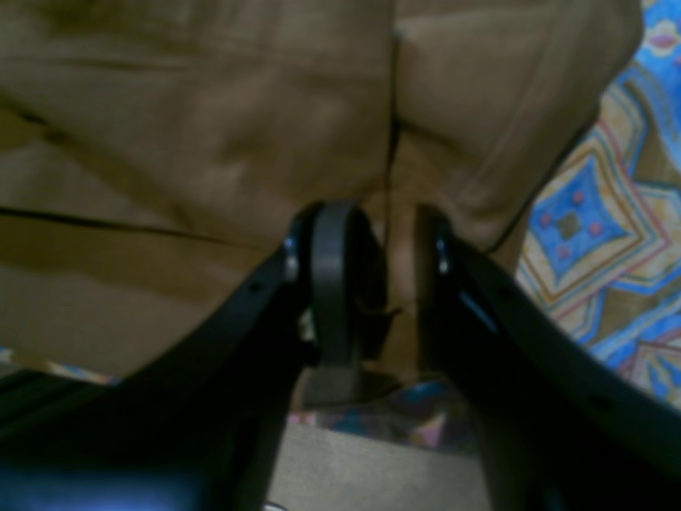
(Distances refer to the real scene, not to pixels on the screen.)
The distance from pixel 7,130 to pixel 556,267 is 18.2 cm.
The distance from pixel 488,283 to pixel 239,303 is 5.1 cm.
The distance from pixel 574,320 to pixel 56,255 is 17.3 cm.
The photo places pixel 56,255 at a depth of 13.2 cm.
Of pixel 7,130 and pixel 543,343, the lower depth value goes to pixel 543,343.
